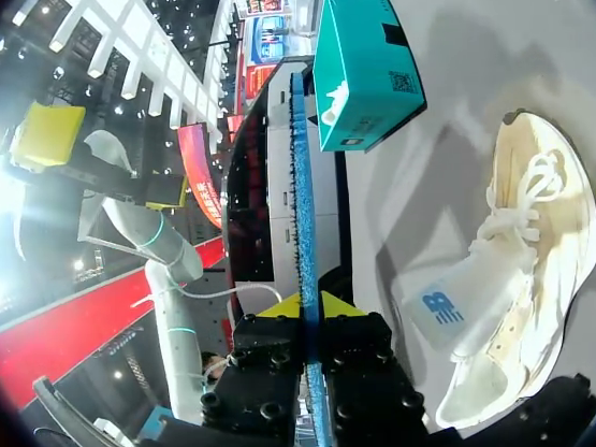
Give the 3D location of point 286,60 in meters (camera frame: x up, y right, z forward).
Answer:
(2.121, -0.183, 2.429)

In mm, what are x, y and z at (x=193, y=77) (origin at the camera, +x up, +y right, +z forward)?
(4857, -3630, 5984)

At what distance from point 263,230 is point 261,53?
238.82 inches

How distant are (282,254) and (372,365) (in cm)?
255.0

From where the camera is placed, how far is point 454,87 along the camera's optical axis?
0.22 m

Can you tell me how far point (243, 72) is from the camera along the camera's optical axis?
600.1 cm

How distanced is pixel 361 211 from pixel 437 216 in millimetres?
456

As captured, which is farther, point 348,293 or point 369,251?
point 348,293

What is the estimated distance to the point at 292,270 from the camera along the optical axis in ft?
8.51

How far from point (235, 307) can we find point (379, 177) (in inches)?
107.38

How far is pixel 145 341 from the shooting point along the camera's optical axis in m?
4.31

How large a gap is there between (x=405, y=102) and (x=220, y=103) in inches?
299.06

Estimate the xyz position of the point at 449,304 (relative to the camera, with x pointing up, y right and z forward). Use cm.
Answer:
(-4.9, 8.7, 10.5)

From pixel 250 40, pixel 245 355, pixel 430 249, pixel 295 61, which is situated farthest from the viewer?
pixel 250 40

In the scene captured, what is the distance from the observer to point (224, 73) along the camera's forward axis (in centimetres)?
624.5

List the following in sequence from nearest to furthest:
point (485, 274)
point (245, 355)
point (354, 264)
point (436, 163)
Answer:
point (245, 355) → point (485, 274) → point (436, 163) → point (354, 264)

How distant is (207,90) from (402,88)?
7.97 m

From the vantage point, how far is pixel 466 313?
97 millimetres

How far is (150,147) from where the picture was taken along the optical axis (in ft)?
16.89

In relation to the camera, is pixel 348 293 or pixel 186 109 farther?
pixel 186 109

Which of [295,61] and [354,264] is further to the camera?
[295,61]

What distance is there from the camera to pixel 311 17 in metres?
3.79

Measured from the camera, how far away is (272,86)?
2.44m
